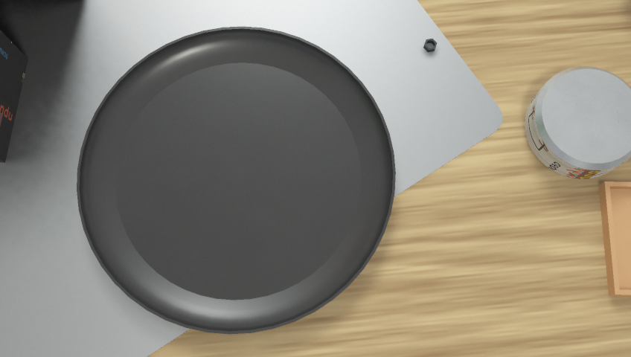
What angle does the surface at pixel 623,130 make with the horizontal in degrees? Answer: 0
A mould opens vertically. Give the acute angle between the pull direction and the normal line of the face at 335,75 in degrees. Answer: 28
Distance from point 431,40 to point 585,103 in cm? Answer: 13.2
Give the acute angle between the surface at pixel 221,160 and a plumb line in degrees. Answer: 90
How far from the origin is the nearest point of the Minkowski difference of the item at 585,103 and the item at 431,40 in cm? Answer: 8.9
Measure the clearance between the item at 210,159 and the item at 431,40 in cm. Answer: 6.8
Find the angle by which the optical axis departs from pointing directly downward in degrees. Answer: 15
